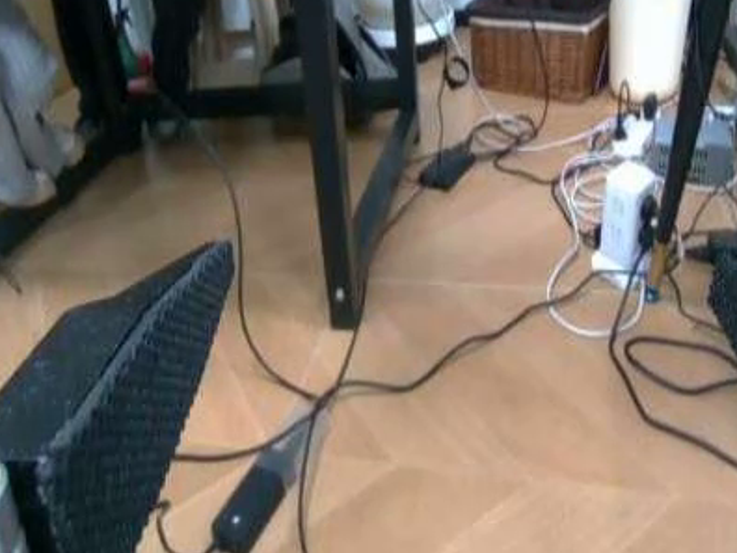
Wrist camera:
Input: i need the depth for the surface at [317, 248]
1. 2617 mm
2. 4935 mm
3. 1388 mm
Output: 3
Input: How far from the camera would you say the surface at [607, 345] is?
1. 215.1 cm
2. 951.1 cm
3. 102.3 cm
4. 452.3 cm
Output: 3
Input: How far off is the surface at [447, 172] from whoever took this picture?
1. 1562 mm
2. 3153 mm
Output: 1
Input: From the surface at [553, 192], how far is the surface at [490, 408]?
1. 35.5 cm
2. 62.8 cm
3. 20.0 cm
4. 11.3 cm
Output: 2
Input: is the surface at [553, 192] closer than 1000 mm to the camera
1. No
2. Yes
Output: 1
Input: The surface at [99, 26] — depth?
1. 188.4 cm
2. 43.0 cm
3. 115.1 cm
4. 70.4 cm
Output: 1
